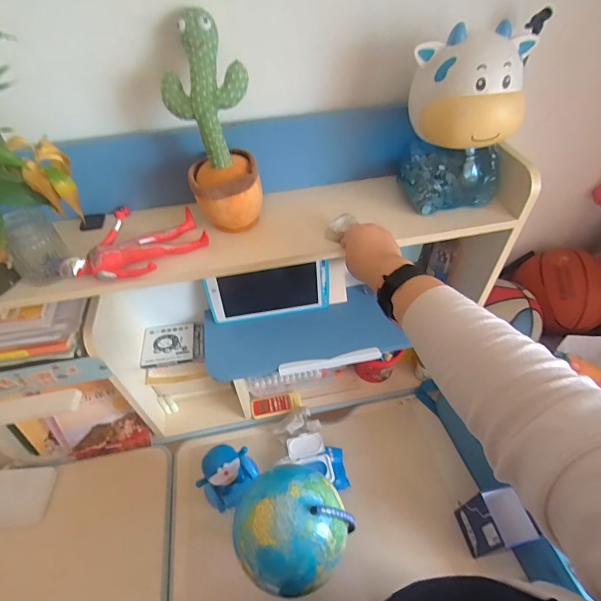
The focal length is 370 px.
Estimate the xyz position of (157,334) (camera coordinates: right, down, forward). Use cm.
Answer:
(-37.5, 8.9, 96.2)

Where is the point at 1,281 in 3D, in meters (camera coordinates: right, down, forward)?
(-0.450, -0.028, 0.555)

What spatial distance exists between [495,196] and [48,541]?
3.969 ft

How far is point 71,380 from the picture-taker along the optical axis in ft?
2.351

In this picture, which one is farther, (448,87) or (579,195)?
(579,195)

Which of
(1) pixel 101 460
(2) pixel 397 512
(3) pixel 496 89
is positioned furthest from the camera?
(1) pixel 101 460

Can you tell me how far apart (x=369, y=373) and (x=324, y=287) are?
287 millimetres

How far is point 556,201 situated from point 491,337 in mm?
965

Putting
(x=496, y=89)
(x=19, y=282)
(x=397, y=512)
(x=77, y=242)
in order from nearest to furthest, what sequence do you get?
(x=496, y=89)
(x=19, y=282)
(x=77, y=242)
(x=397, y=512)

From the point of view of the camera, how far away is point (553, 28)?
96.4cm

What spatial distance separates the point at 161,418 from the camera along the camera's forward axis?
3.268 feet

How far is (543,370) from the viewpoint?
0.311 metres

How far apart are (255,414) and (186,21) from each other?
849 millimetres

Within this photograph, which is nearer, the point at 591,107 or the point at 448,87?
the point at 448,87

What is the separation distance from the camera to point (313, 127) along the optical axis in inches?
27.23

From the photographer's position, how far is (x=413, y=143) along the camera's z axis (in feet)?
2.103

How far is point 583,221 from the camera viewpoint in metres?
1.019

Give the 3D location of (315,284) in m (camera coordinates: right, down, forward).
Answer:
(0.038, -0.039, 0.920)

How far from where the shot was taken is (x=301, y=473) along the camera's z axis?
0.643 m

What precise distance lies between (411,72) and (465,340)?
1.499ft

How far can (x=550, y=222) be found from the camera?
3.622 feet

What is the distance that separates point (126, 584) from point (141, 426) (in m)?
0.351

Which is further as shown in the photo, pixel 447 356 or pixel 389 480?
pixel 389 480
